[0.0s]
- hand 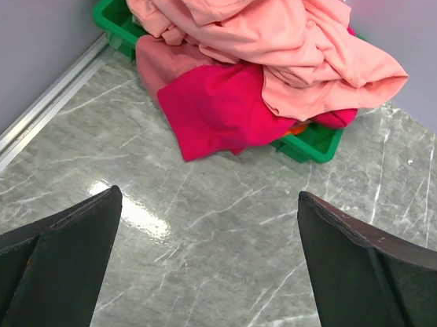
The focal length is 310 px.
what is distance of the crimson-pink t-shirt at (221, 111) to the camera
37.5 cm

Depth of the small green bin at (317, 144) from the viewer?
45.5 cm

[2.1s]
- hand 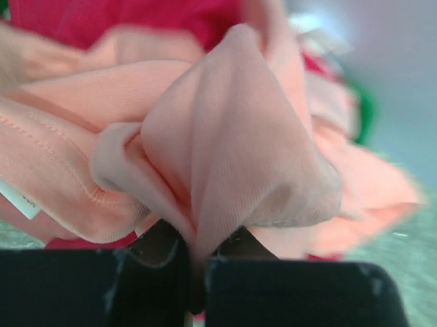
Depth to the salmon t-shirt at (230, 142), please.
10.9 cm

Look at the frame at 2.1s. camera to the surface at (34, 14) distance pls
20.3 cm

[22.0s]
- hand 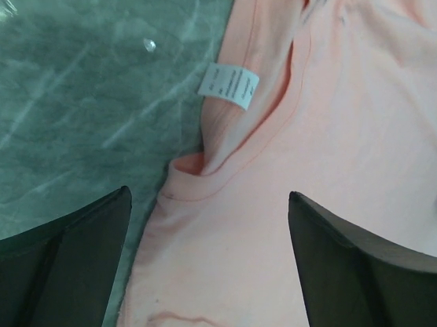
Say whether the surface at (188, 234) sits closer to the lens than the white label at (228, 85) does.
no

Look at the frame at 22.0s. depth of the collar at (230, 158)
22.6 cm

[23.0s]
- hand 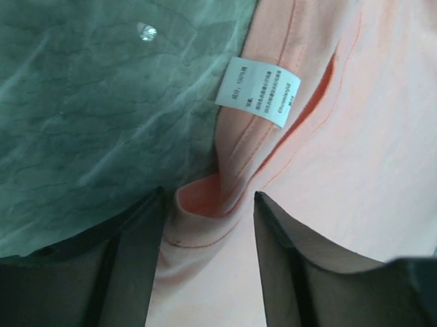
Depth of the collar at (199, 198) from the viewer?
15.4 cm

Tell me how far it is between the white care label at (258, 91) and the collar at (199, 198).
5.9 cm

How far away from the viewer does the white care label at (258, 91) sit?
13.5 cm

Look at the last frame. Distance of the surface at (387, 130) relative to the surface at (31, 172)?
26.1 cm

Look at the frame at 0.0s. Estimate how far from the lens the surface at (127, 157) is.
40.8 cm

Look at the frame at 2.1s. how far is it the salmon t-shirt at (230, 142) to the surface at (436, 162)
40.9 cm

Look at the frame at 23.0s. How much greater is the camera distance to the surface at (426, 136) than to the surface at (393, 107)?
7.4 cm

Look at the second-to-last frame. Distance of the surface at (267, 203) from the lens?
27.4 cm

